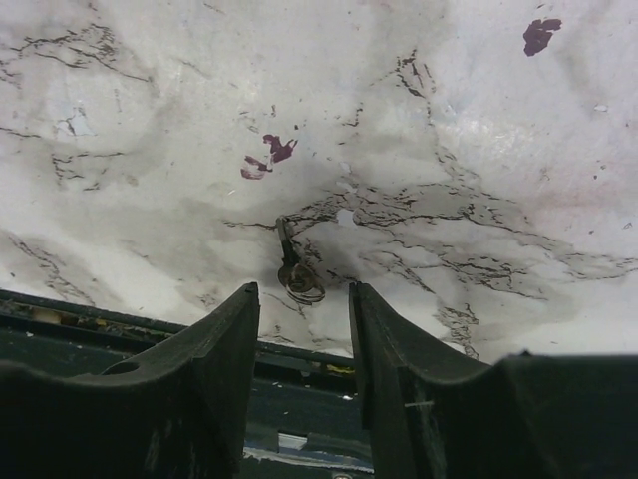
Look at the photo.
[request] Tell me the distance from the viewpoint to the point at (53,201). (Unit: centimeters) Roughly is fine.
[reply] Approximately 14 centimeters
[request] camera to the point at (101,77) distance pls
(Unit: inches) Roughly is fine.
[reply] Approximately 5 inches
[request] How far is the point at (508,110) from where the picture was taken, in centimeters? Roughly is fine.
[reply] Approximately 11 centimeters
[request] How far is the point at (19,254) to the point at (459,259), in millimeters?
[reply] Approximately 178 millimeters
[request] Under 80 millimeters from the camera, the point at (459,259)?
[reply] Nope
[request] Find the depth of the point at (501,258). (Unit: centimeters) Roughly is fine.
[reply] Approximately 14 centimeters
